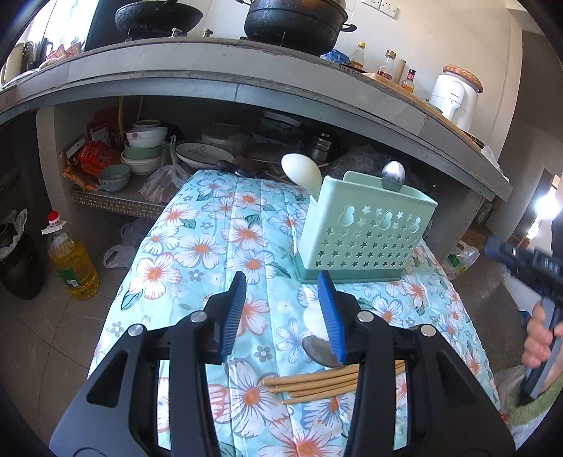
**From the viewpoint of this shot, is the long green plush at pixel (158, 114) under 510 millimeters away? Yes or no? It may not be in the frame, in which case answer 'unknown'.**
unknown

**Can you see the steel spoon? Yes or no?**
Yes

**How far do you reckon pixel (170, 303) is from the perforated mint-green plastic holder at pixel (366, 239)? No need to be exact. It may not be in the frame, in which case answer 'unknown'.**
Roughly 242 millimeters

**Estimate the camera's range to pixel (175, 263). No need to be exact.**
Roughly 235 millimeters

